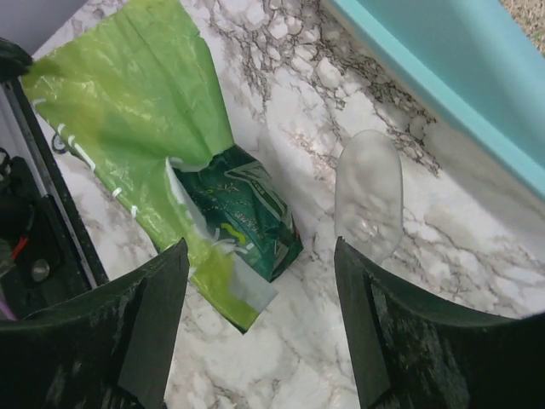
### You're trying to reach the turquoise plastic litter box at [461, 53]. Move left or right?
right

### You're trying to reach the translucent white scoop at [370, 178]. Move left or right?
right

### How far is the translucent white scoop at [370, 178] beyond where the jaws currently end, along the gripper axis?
16 centimetres

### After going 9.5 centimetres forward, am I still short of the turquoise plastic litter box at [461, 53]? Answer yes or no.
yes

